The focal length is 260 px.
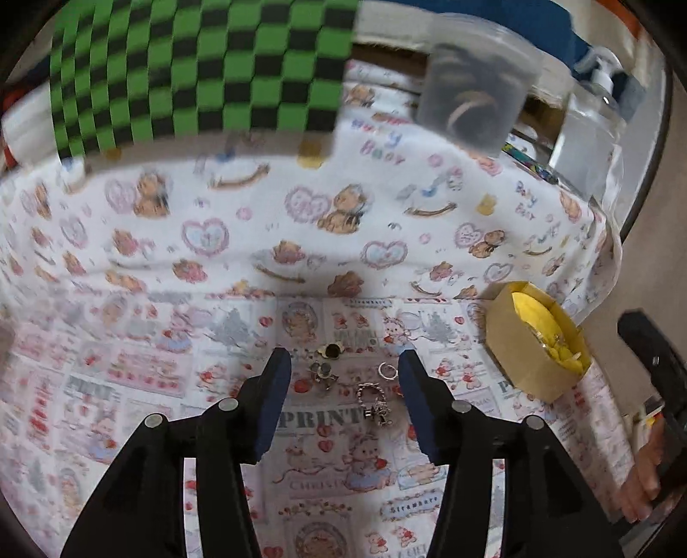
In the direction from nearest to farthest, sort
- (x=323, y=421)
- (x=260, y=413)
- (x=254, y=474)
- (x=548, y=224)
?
1. (x=260, y=413)
2. (x=254, y=474)
3. (x=323, y=421)
4. (x=548, y=224)

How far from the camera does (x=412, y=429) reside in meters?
0.152

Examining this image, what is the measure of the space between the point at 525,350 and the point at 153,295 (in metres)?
0.311

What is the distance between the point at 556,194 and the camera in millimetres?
165

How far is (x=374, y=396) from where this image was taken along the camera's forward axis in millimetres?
167

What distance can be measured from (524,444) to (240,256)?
0.192 metres

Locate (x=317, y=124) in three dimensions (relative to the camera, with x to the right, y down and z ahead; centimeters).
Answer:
(-1.1, -7.5, 10.6)

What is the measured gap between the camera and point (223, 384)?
153 millimetres

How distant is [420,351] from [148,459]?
0.195 metres

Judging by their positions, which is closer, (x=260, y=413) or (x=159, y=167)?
(x=260, y=413)

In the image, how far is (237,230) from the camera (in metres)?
0.164

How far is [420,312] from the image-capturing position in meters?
0.228

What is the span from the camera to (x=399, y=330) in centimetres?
21.2

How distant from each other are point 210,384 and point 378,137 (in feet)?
0.611

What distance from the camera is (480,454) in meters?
0.052

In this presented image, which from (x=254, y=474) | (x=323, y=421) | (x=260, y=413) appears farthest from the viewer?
(x=323, y=421)

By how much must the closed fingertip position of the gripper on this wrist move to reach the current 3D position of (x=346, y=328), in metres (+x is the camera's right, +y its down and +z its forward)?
(0.004, -0.002, 0.073)

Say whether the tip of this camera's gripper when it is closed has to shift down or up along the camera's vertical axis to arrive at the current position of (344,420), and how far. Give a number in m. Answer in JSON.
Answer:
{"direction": "down", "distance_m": 0.050}

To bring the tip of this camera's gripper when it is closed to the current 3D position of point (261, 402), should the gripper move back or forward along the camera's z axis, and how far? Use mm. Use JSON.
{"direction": "back", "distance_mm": 53}

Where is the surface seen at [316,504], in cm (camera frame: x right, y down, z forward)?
(-1.4, 12.2, 11.0)

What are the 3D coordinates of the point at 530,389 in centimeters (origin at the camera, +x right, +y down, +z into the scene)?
(15.7, 8.5, 16.5)

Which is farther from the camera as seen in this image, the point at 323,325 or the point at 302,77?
the point at 323,325

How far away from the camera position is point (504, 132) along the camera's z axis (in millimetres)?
149

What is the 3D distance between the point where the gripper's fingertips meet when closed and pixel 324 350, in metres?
0.059

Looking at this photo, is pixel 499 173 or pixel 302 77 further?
pixel 499 173

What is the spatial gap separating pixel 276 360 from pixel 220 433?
45 millimetres
